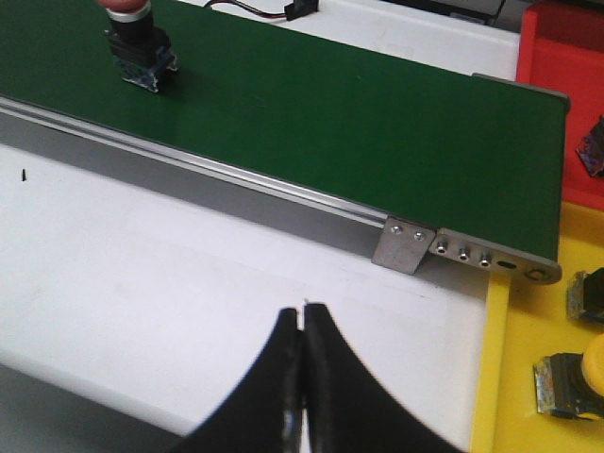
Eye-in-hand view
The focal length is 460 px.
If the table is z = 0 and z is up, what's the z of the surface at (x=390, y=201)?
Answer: It's 2.7in up.
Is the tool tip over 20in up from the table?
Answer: no
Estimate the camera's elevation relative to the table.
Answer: It's 13.0in up.
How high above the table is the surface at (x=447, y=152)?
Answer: It's 2.7in up.
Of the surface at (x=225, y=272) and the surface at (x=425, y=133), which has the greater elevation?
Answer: The surface at (x=425, y=133) is higher.
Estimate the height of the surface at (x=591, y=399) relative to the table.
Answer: It's 1.7in up.
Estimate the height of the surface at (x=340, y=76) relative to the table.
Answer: Its height is 2.7in.
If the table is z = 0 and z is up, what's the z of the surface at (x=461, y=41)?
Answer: Its height is 0.0in.
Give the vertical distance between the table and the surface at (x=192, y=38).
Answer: It's 2.8in up.
